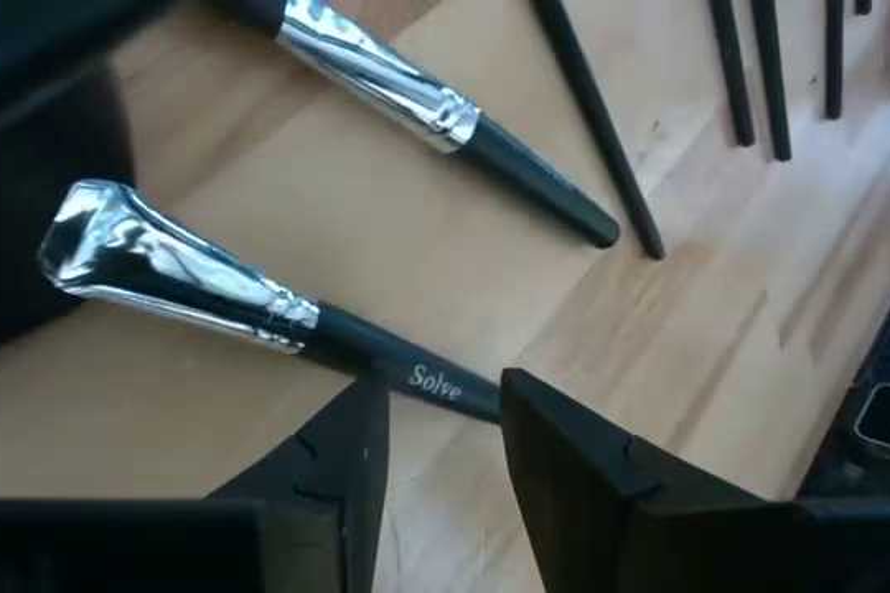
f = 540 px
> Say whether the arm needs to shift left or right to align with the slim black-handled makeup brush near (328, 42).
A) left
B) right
A) left
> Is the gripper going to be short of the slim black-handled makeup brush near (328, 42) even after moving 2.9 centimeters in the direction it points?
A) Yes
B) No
B) No
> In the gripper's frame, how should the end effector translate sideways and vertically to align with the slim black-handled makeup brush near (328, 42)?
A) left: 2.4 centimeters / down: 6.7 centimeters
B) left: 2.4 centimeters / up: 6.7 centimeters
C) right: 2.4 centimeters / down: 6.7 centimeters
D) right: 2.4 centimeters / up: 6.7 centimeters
B) left: 2.4 centimeters / up: 6.7 centimeters
